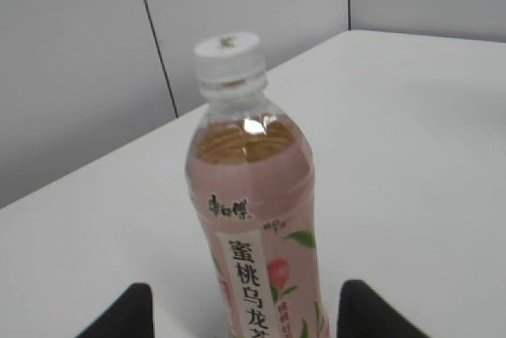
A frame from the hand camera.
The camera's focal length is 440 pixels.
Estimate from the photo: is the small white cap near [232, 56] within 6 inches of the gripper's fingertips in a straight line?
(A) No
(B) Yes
(B)
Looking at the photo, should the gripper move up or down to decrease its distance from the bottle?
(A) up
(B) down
(A)
